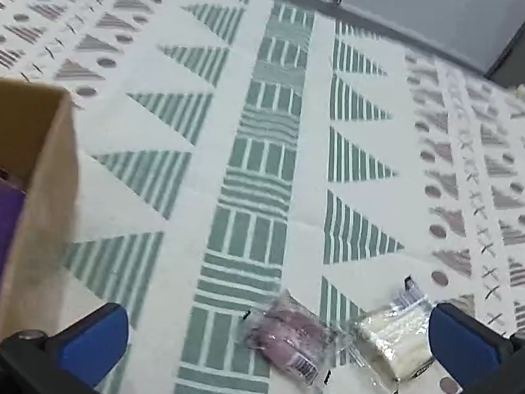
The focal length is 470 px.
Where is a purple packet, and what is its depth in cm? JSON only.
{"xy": [290, 335], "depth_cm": 25.9}
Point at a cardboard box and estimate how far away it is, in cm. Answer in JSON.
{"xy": [46, 179], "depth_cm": 18.6}
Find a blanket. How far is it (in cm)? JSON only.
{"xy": [272, 153], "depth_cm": 38.0}
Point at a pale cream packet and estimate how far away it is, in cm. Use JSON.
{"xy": [394, 335], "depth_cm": 28.4}
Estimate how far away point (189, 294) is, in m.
0.277
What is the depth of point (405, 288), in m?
0.324
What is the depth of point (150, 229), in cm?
29.6
